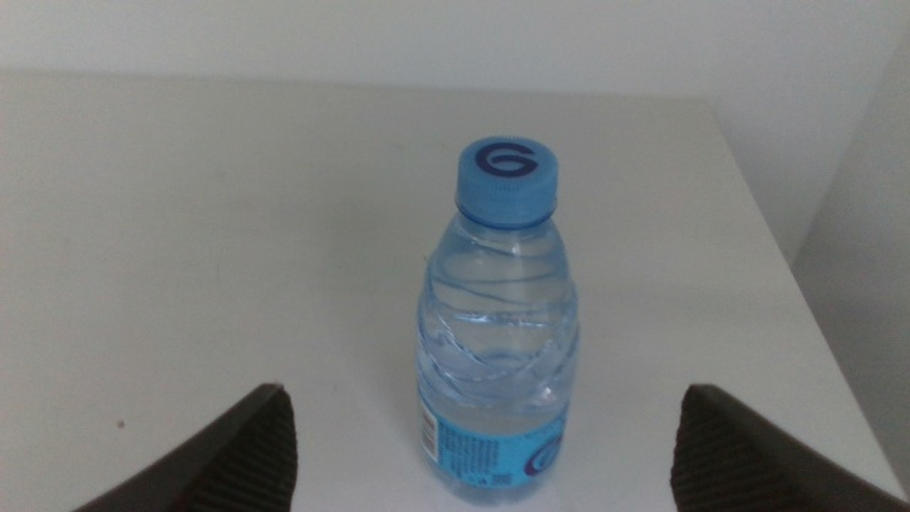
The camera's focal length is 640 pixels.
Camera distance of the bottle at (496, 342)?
Roughly 21.8 centimetres.
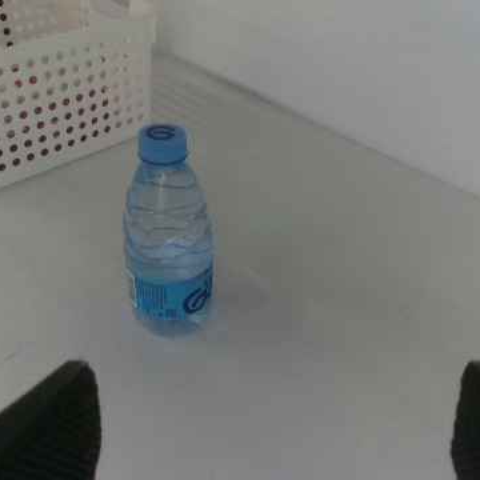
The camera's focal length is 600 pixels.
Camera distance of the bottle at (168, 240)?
Roughly 41.2 centimetres.
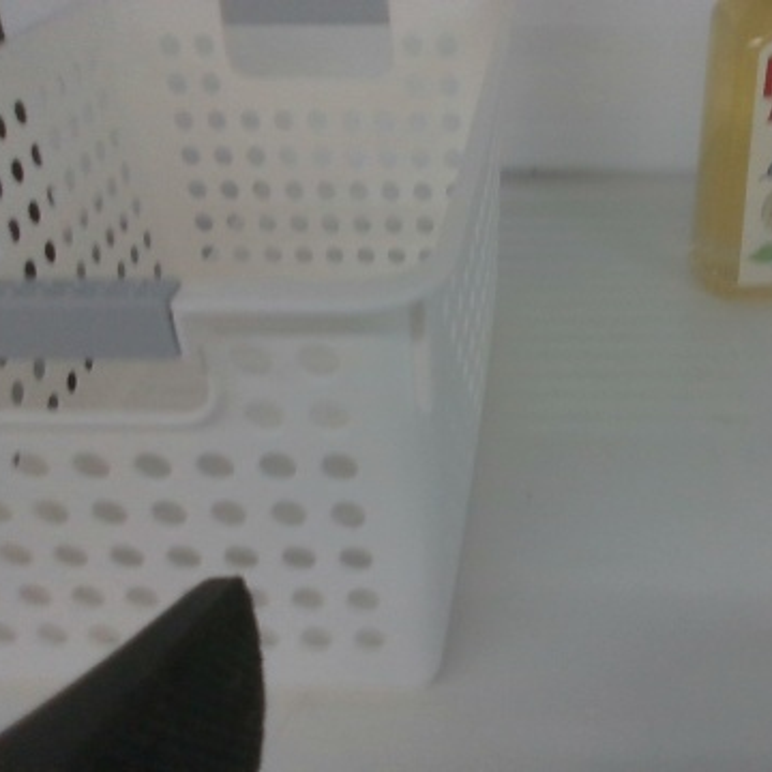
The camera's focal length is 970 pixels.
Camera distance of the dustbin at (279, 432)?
Roughly 21.7 centimetres.
